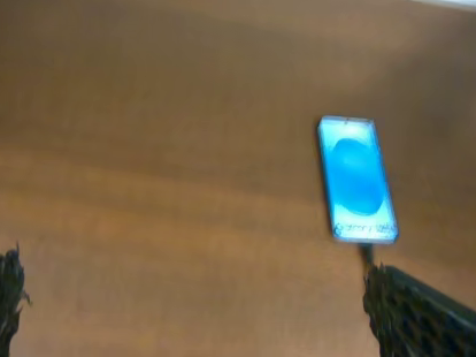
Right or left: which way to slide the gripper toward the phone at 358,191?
Right.
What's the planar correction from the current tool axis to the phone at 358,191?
Right 184 mm, down 165 mm.
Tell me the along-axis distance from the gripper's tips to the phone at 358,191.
303 mm.
